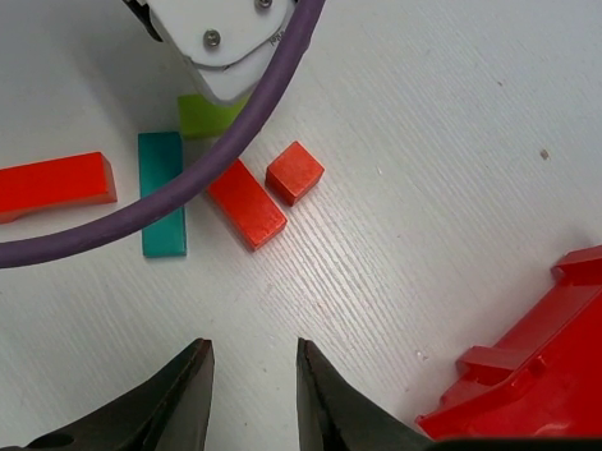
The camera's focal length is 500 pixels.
- Does the red block at <9, 193> lie left or right of the jaws?
- Left
- Is the red plastic bin at <591, 364> less than 20 centimetres from where the fingers end?
- No
- Is the teal bar at <160, 148> inside 30 centimetres of the manipulator's finger tips?
- Yes
- What distance along the pointing axis separates the jaws from the red block at <9, 193>? Roughly is fine.
- 14 centimetres
- If you want to line up with the small red cube at <293, 173>, is it a left or a right move?
- Right
- what's the forward distance to the small red cube at <293, 173> from the fingertips along the gripper's axis
Roughly is fine.
- 16 centimetres
